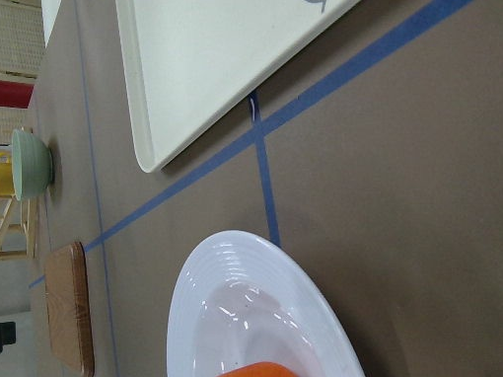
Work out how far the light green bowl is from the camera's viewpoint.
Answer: 0.817 m
